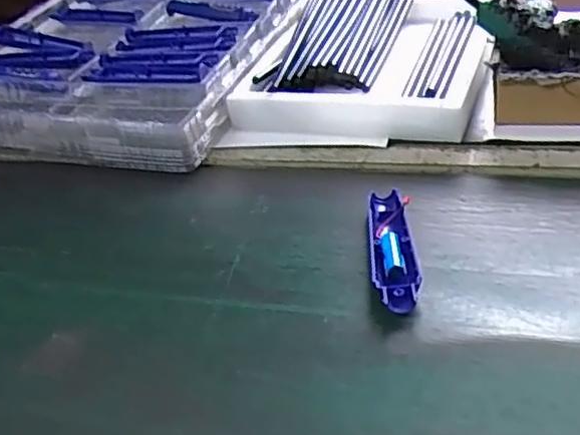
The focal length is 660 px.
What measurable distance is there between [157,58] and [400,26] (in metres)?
0.367

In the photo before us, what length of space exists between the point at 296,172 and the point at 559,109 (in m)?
0.292

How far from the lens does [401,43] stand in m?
0.941

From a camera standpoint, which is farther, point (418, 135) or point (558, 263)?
point (418, 135)

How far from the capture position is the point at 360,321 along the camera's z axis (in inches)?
21.38

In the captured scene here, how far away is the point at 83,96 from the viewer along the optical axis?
87.6 centimetres

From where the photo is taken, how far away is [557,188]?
2.144ft

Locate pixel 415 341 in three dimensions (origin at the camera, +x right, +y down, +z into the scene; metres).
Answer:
(0.098, 0.096, 0.511)

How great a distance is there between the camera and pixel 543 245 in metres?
0.590

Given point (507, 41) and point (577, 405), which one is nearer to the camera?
point (577, 405)

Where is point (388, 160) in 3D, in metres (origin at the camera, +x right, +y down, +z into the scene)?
(0.111, -0.064, 0.735)

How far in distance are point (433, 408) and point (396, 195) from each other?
0.828ft

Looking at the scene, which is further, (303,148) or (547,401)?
(303,148)

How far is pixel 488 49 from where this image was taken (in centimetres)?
80.1

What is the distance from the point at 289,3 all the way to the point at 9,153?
0.497 metres

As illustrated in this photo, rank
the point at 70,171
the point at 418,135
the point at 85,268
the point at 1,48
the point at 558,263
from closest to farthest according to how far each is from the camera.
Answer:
the point at 558,263, the point at 85,268, the point at 418,135, the point at 70,171, the point at 1,48

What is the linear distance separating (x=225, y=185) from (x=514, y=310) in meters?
0.367

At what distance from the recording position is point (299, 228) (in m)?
0.660

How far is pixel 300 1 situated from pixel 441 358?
2.509 feet

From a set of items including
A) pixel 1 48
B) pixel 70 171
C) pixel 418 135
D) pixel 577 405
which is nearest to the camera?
pixel 577 405

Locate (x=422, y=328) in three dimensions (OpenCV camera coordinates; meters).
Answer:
(0.106, 0.088, 0.523)

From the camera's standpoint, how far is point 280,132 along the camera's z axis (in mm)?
810

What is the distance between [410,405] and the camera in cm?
46.1
